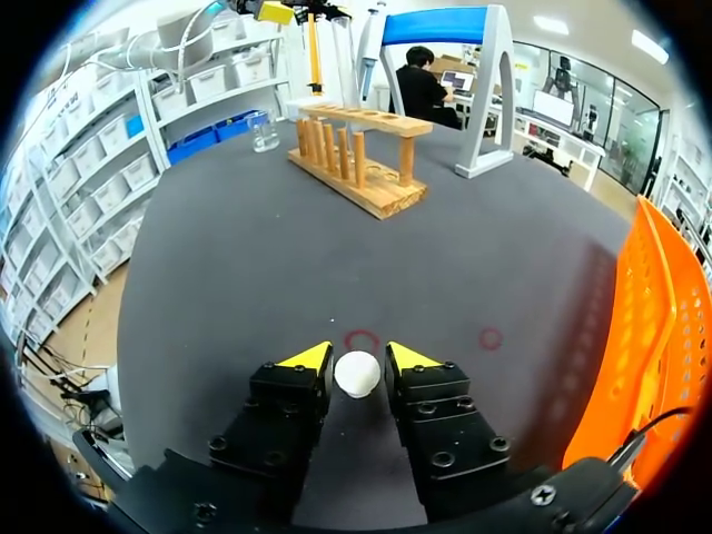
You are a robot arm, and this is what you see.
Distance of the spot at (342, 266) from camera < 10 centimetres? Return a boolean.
false
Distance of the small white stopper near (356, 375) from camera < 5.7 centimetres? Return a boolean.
false
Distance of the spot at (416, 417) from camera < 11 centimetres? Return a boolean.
true
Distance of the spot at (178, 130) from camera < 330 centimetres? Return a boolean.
true
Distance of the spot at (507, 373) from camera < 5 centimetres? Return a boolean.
false
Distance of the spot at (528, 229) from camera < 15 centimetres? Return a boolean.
false
